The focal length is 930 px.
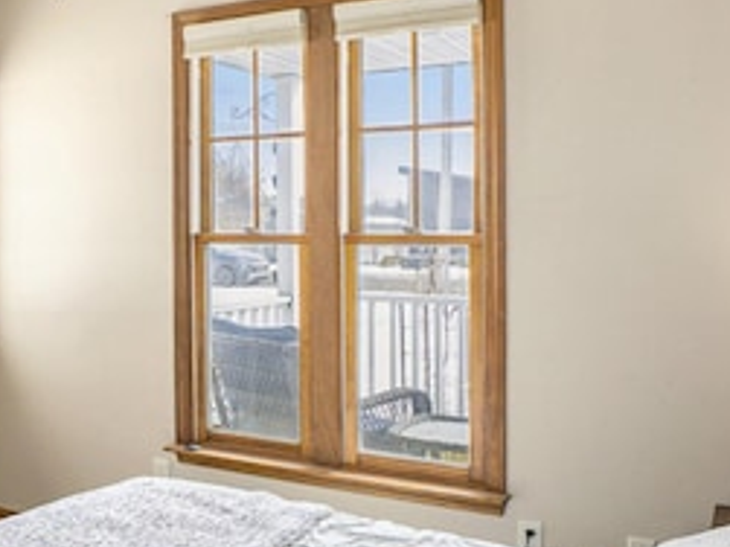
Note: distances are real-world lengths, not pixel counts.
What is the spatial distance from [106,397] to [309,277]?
117cm

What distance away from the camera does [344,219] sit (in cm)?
374

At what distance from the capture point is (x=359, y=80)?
12.2 ft

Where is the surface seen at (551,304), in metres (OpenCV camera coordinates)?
(0.61, 0.10, 3.38)

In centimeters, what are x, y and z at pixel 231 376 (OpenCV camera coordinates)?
(-59, 45, 405)

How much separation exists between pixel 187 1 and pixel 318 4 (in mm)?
640

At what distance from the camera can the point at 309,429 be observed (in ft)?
12.6

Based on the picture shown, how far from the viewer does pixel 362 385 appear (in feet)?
12.5

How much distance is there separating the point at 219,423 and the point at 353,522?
1.57 metres

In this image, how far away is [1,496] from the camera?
4470 mm

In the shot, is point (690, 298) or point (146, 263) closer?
point (690, 298)

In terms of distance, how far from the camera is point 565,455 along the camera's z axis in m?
3.38

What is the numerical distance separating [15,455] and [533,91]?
294cm

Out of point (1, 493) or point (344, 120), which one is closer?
point (344, 120)

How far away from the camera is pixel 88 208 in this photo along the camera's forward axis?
4178 millimetres

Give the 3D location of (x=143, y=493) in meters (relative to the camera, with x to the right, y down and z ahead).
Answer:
(-0.66, 0.65, 2.73)

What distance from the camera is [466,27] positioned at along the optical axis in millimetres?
3499

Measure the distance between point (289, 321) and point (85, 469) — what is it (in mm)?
1247

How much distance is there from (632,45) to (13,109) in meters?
2.80

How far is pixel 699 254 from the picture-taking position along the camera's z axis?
10.5 ft
